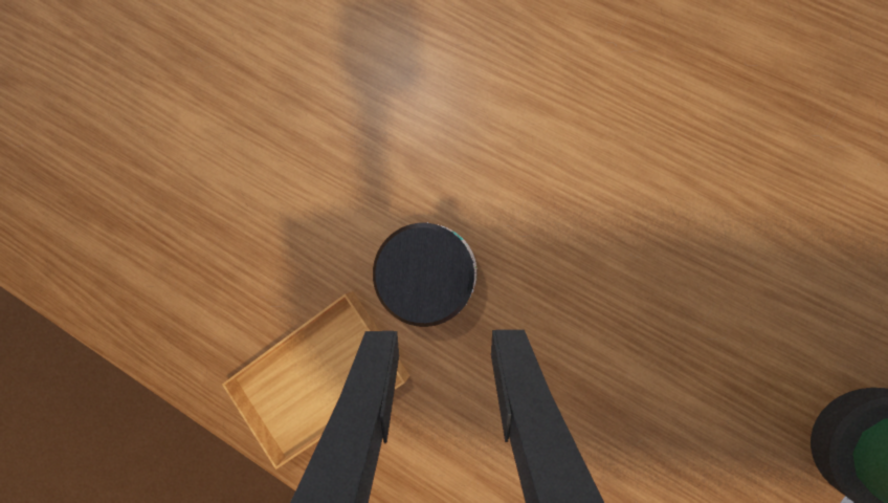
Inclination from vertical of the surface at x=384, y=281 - 90 deg
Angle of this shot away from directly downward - 9 deg
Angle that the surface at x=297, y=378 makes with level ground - 0 deg
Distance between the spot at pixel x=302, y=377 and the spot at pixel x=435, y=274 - 172 mm
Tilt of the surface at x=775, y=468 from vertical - 90 deg
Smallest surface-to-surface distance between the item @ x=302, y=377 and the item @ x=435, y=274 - 27 mm
